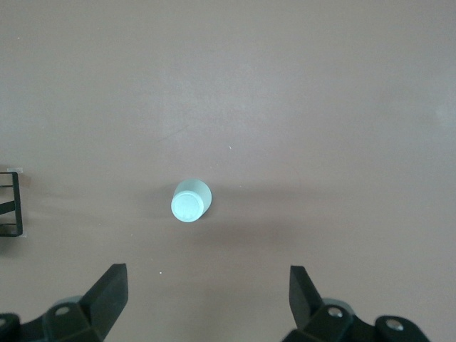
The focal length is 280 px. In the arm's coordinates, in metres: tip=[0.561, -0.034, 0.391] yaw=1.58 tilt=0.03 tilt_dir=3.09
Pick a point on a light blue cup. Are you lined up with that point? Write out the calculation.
Light blue cup: pixel (192, 199)
Where the gripper would land: (222, 185)
Offset right in the image ≈ -0.049 m
Offset up in the image ≈ -0.012 m
Image right, in the arm's axes = (cos(yaw), sin(yaw)) = (cos(1.58), sin(1.58)) = (-0.009, 1.000)
Image up, in the arm's axes = (-sin(yaw), cos(yaw)) = (-1.000, -0.009)
Move = offset right · image right + offset up · image up = -0.049 · (-0.009, 1.000) + (-0.012) · (-1.000, -0.009) = (0.012, -0.049) m
Target = tip + move = (0.561, -0.034) + (0.012, -0.049) = (0.573, -0.083) m
Length of the move = √(0.012² + (-0.049)²) = 0.050 m
Lined up (within 0.02 m)? 0.050 ≥ 0.02, so no
